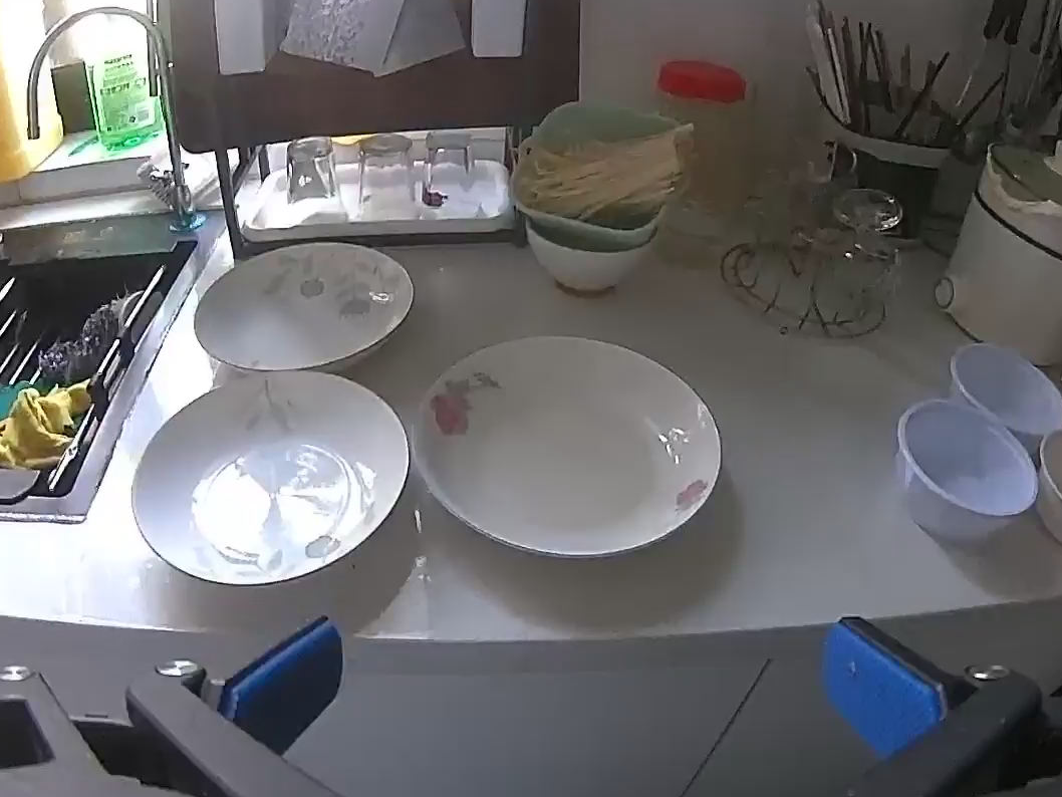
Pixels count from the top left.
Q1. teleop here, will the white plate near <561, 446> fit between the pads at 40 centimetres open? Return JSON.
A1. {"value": true}

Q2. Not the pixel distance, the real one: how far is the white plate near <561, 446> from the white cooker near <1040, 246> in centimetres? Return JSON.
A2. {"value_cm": 48.5}

